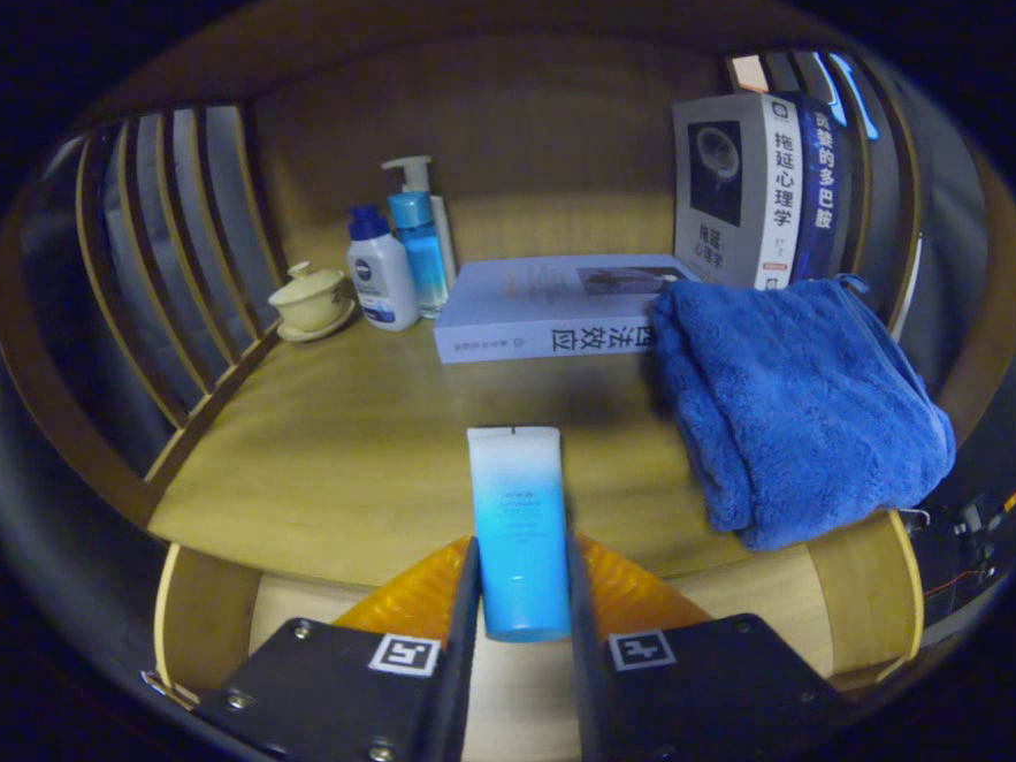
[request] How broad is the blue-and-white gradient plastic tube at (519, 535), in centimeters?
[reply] ~3.2 centimeters
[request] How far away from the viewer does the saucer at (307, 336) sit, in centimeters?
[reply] ~33.2 centimeters
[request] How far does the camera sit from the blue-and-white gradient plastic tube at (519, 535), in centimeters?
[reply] ~12.8 centimeters
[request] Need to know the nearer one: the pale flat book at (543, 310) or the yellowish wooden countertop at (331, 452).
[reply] the yellowish wooden countertop
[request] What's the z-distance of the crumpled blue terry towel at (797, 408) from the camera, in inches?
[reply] ~5.3 inches
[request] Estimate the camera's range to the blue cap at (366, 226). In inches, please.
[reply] ~10.7 inches
